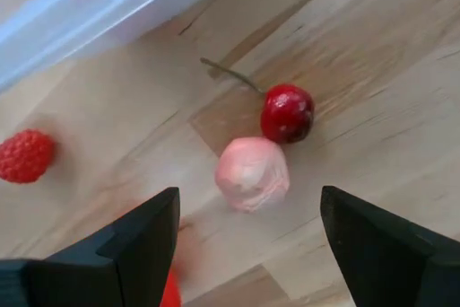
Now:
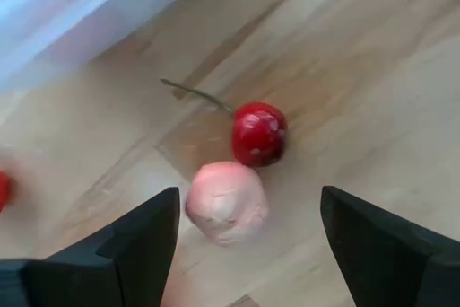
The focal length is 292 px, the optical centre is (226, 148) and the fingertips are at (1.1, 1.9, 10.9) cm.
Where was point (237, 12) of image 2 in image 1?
[273, 1]
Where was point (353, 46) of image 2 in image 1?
[382, 36]
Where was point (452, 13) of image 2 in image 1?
out of view
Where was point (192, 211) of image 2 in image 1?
[222, 178]
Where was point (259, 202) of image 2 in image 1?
[283, 174]
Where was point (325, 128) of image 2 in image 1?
[349, 112]
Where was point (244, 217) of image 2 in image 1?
[269, 186]
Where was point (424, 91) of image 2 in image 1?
[446, 83]
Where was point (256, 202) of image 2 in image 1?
[280, 174]
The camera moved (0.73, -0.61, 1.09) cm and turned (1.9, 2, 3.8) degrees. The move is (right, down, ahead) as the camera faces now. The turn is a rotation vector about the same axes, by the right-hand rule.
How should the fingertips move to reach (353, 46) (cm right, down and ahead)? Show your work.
Match in image 1: (382, 36)
Lens distortion: small
Without the rotation = (382, 36) rotated by (-1.9, -2, -3.8) degrees = (360, 39)
Shift in x = 360 - 353 = 7 px, too small to triangulate
Estimated depth ≈ 10.4 cm
Right of the camera = (x - centre x) × depth / focal length = (353 - 226) × 10.4 / 292 = 4.5 cm
Down from the camera = (y - centre y) × depth / focal length = (46 - 148) × 10.4 / 292 = -3.6 cm
Offset = (right, down, depth) - fingertips = (4.5, -3.6, 10.4) - (1.1, 1.9, 10.9) = (3.4, -5.5, -0.5) cm
Between the fingers? no
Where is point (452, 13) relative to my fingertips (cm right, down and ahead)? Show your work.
Match in image 1: out of view, so can't triangulate
Estimated depth ≈ 9.8 cm
Right of the camera = (x - centre x) × depth / focal length = (452 - 226) × 9.8 / 292 = 7.6 cm
Down from the camera = (y - centre y) × depth / focal length = (13 - 148) × 9.8 / 292 = -4.5 cm
Offset = (right, down, depth) - fingertips = (7.6, -4.5, 9.8) - (1.1, 1.9, 10.9) = (6.5, -6.4, -1.1) cm
Between the fingers? no
